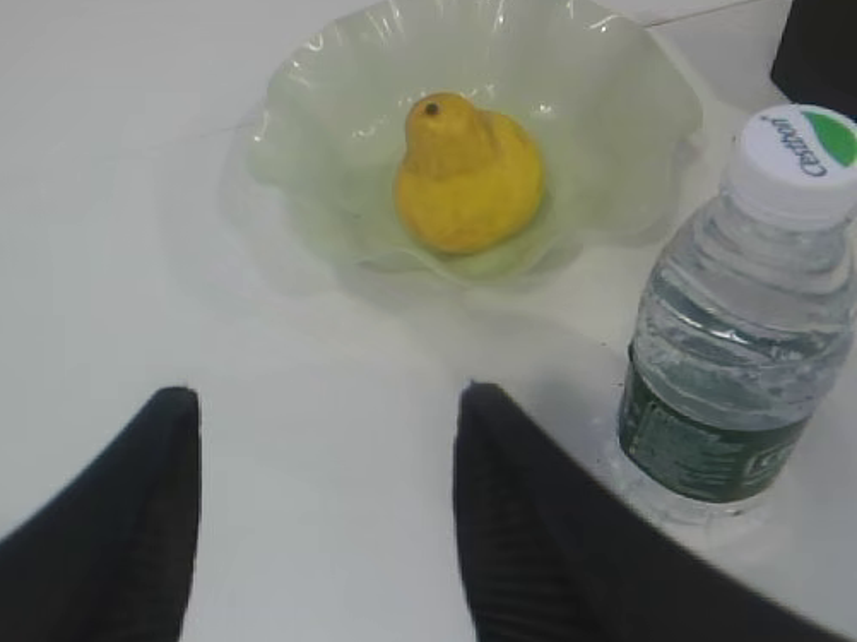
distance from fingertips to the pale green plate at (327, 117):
0.374 meters
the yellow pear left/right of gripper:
right
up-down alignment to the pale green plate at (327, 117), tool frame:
0.043 meters down
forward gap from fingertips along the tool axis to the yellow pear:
0.273 meters
